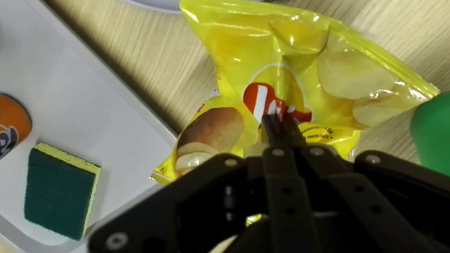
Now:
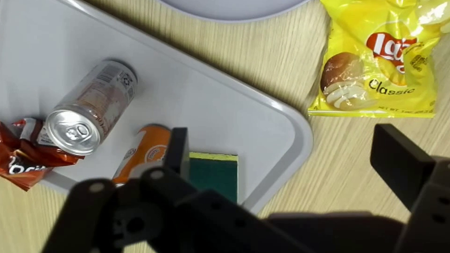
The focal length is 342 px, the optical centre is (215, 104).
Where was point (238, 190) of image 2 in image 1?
[90, 208]
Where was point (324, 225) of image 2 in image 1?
on the gripper
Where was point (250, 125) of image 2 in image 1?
[125, 137]
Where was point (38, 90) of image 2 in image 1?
out of view
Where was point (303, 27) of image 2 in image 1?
hidden
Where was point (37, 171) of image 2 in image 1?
out of view
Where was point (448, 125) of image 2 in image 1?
hidden
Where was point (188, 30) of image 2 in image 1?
out of view
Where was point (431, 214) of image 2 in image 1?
on the gripper
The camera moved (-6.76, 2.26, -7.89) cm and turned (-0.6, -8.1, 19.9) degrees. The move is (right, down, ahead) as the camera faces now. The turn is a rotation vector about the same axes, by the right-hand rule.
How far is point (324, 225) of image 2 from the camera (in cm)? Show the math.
In image 1: it moves with the camera, so can't triangulate
Depth ≈ 9.4 cm
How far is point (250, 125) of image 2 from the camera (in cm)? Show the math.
In image 1: (125, 137)
Lens distortion: small
With the camera's turn undone = (125, 137) rotated by (0.6, 8.1, -19.9) degrees = (190, 152)
Shift in x = 190 − 250 = -60 px
Pixels from centre = 190 − 215 = -25 px
Depth = (focal length × move right − pixels from centre × move ahead) / shift = (342 × (-6.76) − (-25) × (-7.89)) / (-60) = (-2311.92 − 197.25) / (-60) = -2509.17 / (-60) = 41.8 cm
